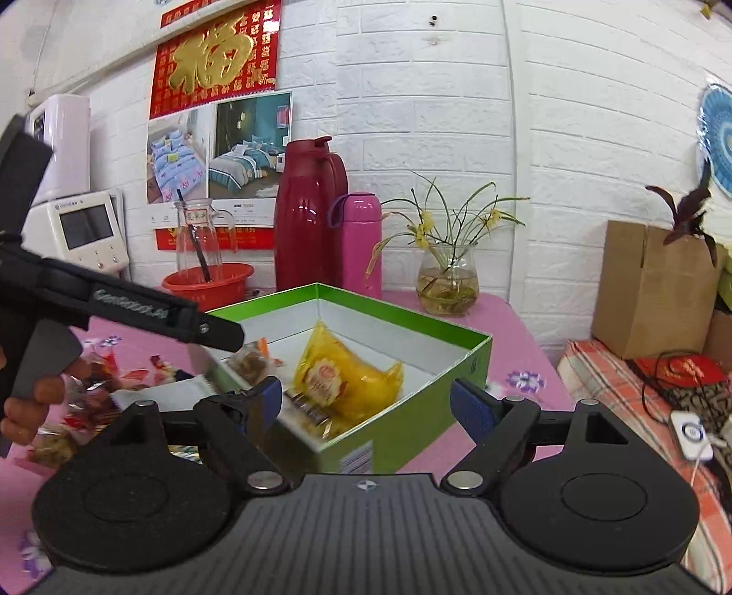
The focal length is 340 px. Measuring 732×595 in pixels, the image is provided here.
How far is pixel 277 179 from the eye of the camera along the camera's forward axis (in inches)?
24.70

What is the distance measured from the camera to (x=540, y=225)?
59.5cm

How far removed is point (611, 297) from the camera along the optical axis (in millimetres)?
549

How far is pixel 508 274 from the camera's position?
2.087 feet

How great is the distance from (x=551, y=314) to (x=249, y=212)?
66.3cm

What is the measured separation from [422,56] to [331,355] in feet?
1.944

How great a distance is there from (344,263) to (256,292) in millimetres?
241

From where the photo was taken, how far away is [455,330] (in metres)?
0.334

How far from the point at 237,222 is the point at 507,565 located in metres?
0.726

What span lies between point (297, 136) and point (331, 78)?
13.9 centimetres

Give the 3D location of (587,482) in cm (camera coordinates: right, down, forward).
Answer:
(4.1, 3.5, 4.8)

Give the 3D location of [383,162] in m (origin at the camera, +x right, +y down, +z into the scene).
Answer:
(0.027, -0.260, 0.612)

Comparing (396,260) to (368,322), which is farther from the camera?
(396,260)

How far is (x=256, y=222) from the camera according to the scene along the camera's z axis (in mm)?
660

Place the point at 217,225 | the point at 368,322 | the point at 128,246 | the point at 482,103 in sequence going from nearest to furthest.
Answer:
the point at 368,322, the point at 482,103, the point at 217,225, the point at 128,246

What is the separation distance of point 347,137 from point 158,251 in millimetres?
548

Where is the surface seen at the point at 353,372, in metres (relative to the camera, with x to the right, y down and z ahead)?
(-0.011, 0.052, 0.240)

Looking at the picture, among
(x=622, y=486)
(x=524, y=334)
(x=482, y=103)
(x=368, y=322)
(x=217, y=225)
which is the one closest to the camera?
(x=622, y=486)

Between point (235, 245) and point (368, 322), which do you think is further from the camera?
point (235, 245)

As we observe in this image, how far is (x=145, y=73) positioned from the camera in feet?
1.960

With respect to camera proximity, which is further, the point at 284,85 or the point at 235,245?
the point at 235,245

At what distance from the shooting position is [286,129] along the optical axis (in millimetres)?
594

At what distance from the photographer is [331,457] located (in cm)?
17.9
